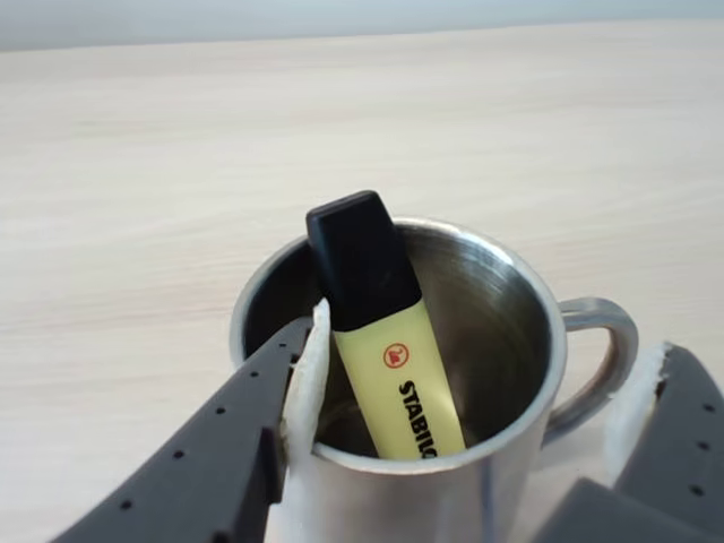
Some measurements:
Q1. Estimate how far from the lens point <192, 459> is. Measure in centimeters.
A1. 6.8 cm

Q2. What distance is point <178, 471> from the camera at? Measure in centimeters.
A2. 6.6 cm

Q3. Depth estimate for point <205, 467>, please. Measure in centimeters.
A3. 6.7 cm

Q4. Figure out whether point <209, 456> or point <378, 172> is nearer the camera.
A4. point <209, 456>

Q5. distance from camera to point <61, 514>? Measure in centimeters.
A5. 19.2 cm

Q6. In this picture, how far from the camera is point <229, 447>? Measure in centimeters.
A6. 7.1 cm

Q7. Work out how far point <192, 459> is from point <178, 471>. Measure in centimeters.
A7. 0.3 cm

